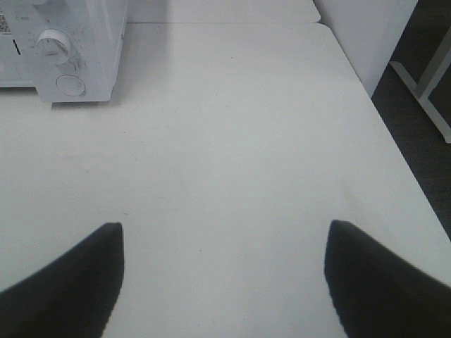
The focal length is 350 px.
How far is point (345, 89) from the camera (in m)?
0.578
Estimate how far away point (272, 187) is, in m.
0.437
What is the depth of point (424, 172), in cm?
139.2
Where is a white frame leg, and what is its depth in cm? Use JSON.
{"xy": [421, 89], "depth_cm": 160.4}
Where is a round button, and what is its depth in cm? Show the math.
Position in the image: (69, 84)
Opposite edges: (56, 85), (84, 85)
Size in pixels = 84 - 56 = 28 px
Physical size ~ 3.6 cm
Depth = focal length * physical size / size in pixels = 350 * 3.6 / 28 = 45.0 cm
